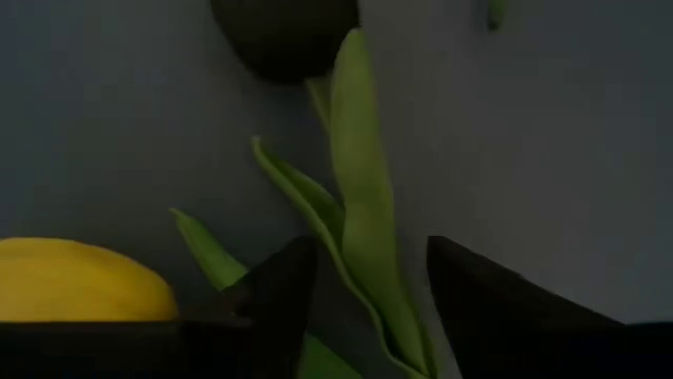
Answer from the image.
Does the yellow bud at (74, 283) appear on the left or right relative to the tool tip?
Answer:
left
